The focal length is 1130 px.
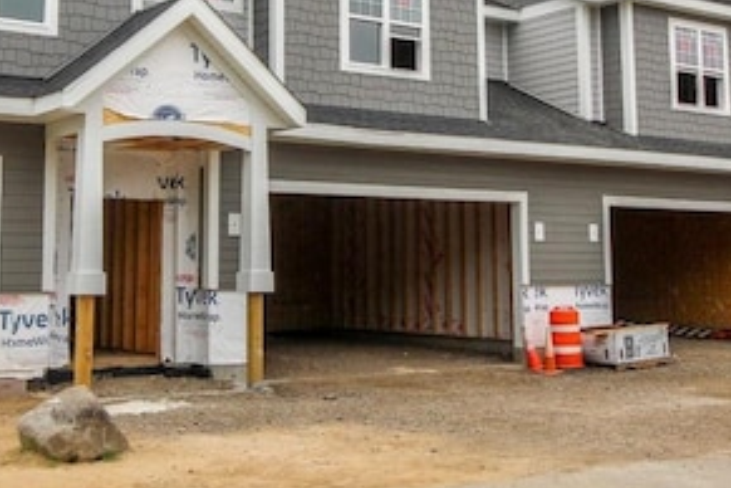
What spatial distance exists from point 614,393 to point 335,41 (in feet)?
20.3

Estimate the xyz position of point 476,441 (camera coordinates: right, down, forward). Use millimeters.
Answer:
(974, 1739, 10301)

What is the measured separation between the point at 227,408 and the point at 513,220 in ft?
23.4

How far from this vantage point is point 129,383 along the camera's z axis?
45.1 feet

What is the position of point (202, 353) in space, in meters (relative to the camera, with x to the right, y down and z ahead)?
(-2.04, 1.36, 14.19)

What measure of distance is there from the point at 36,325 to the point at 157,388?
162cm

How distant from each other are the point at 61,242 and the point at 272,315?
34.0ft

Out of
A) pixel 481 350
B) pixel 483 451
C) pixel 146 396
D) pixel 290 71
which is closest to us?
pixel 483 451

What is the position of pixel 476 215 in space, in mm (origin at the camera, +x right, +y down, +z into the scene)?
(1850, -500, 19144)

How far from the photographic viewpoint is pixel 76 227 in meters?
12.0

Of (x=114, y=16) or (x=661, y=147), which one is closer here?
(x=114, y=16)

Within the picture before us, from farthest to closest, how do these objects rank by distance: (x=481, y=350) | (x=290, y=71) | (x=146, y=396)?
(x=481, y=350) > (x=290, y=71) > (x=146, y=396)

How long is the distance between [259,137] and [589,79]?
8497mm

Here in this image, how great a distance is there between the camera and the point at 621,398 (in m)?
13.9

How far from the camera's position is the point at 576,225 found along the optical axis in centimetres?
1843

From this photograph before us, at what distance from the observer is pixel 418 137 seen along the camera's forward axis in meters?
15.8

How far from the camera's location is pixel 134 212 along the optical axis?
16596 mm

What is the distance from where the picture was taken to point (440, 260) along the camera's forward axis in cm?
2016

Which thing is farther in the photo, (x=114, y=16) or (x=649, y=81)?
(x=649, y=81)

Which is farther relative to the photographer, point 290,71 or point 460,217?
point 460,217

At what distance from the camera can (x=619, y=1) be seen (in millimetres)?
19475

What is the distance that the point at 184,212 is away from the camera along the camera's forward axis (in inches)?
574

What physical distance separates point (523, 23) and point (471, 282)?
17.2 ft
